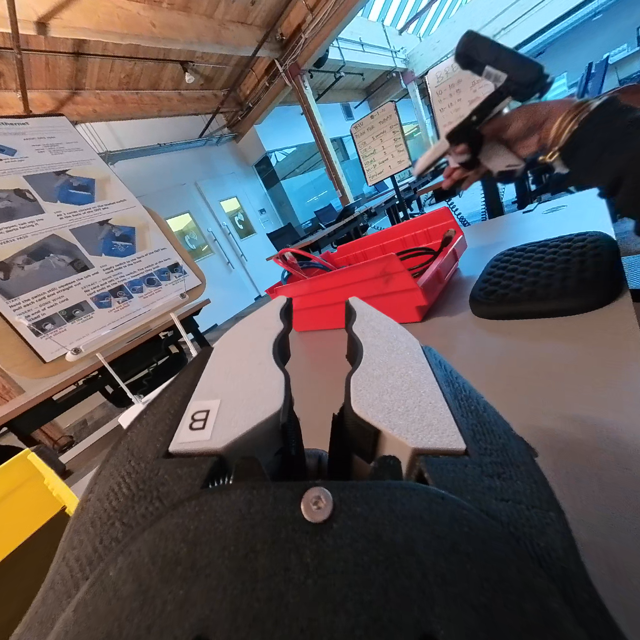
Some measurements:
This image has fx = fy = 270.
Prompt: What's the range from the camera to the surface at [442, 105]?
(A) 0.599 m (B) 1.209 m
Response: (B) 1.209 m

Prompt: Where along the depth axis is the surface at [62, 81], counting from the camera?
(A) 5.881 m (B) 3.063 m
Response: (B) 3.063 m

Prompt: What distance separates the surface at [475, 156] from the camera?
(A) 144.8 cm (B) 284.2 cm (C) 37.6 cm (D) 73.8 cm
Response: (C) 37.6 cm

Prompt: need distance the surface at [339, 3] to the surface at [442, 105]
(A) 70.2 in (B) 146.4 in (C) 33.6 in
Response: (B) 146.4 in

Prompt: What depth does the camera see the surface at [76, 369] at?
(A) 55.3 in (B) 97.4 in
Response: (A) 55.3 in

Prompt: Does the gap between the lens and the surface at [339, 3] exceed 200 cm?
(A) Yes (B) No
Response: (A) Yes

